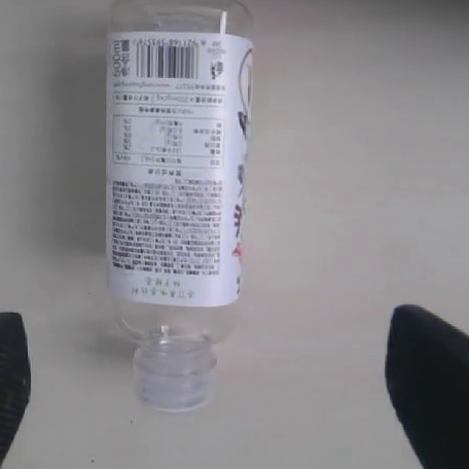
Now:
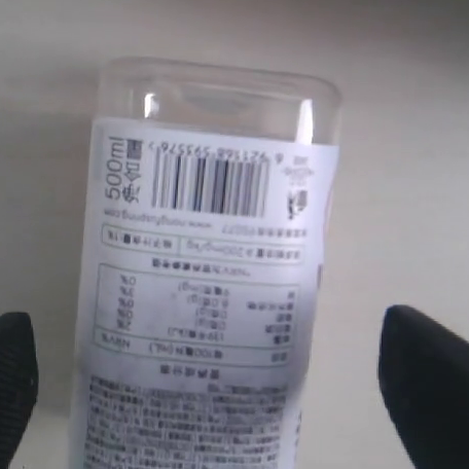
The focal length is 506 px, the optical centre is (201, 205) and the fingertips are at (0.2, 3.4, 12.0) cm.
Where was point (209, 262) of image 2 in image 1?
[169, 107]
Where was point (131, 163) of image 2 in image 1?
[124, 53]
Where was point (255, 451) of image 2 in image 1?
[205, 219]
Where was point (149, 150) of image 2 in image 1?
[133, 45]
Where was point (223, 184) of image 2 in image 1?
[174, 60]
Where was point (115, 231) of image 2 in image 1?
[119, 95]
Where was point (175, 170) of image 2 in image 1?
[147, 54]
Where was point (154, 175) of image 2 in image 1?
[136, 58]
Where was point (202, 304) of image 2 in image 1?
[168, 132]
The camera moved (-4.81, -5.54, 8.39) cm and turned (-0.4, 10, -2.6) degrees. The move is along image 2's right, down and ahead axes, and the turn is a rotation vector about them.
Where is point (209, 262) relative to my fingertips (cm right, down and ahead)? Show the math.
Match in image 1: (169, 107)
Lens distortion: small
Corrected for the turn = (169, 107) rotated by (0.4, -10, 2.6) degrees = (83, 97)
Disparity in y = 97 - 262 = -165 px
Pixels from centre = 97 - 205 = -108 px
Depth = (focal length * move down - pixels from centre * move ahead) / disparity = (506 * (-5.54) - (-108) * 8.39) / (-165) = (-2803.24 - (-906.12)) / (-165) = -1897.12 / (-165) = 11.5 cm
Right of the camera = (x - centre x) * depth / focal length = (209 - 201) * 11.5 / 506 = 0.2 cm
Down from the camera = (y - centre y) * depth / focal length = (262 - 205) * 11.5 / 506 = 1.3 cm
From the fingertips = (right, down, depth) - fingertips = (0.2, 1.3, 11.5) - (0.2, 3.4, 12.0) = (0.0, -2.1, -0.5) cm
Between the fingers? no
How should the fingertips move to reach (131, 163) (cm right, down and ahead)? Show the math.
Match in image 1: (124, 53)
Lens distortion: small
Corrected for the turn = (124, 53) rotated by (0.4, -10, 2.6) degrees = (37, 37)
Disparity in y = 37 - 163 = -126 px
Pixels from centre = 37 - 205 = -168 px
Depth = (focal length * move down - pixels from centre * move ahead) / disparity = (506 * (-5.54) - (-168) * 8.39) / (-126) = (-2803.24 - (-1409.52)) / (-126) = -1393.72 / (-126) = 11.1 cm
Right of the camera = (x - centre x) * depth / focal length = (131 - 201) * 11.1 / 506 = -1.5 cm
Down from the camera = (y - centre y) * depth / focal length = (163 - 205) * 11.1 / 506 = -0.9 cm
From the fingertips = (right, down, depth) - fingertips = (-1.5, -0.9, 11.1) - (0.2, 3.4, 12.0) = (-1.7, -4.3, -0.9) cm
Between the fingers? no
